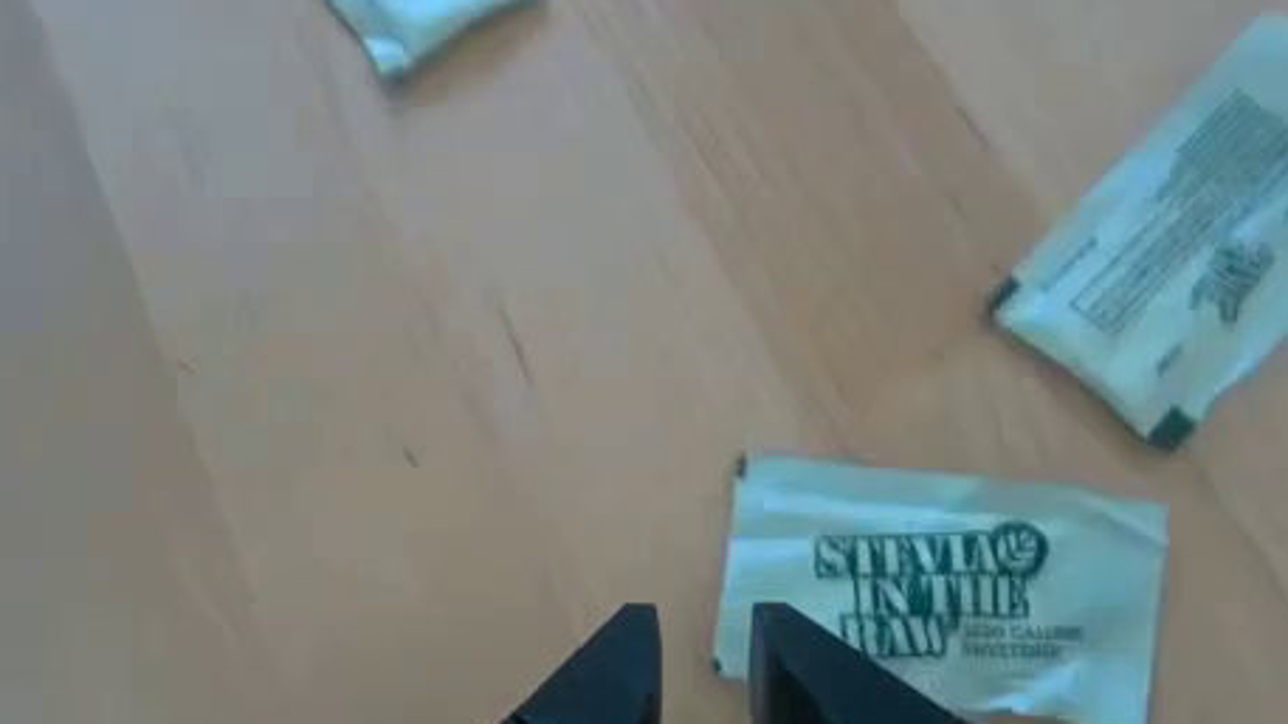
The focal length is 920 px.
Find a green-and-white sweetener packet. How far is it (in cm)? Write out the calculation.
Position in the image: (942, 593)
Endpoints: (725, 554), (1159, 625)
Apparent span = sqrt((1159 - 725)^2 + (625 - 554)^2) = 440 px
Real span ≈ 6.1 cm
Depth = focal length * real span / apparent span = 920 * 6.1 / 440 = 12.8 cm
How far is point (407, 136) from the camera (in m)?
0.159
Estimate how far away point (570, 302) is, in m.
0.149
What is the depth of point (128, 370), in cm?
15.9
